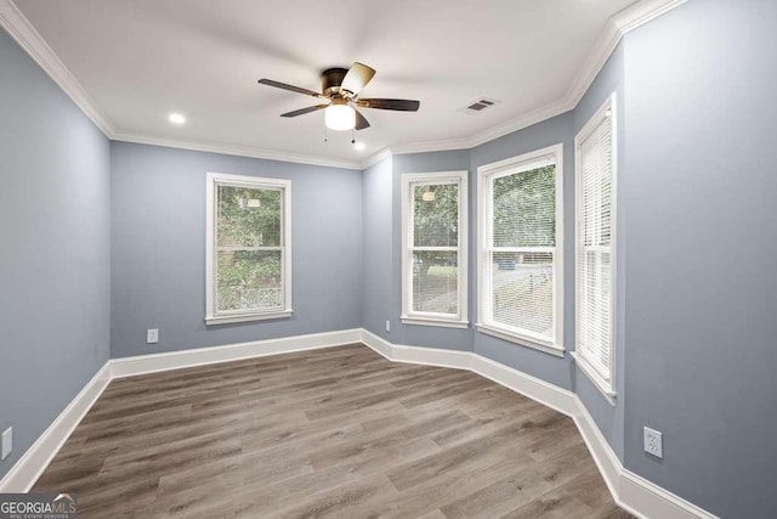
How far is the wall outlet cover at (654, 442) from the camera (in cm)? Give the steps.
Edge pixels: (643, 426), (663, 458)
Physical size ≈ 18.9 cm
Apparent size = √((663 − 643)² + (458 − 426)²) = 38 px
Focal length ≈ 340 px
Distance = focal length × physical size ÷ apparent size = 340 × 18.9 ÷ 38 = 169.1 cm
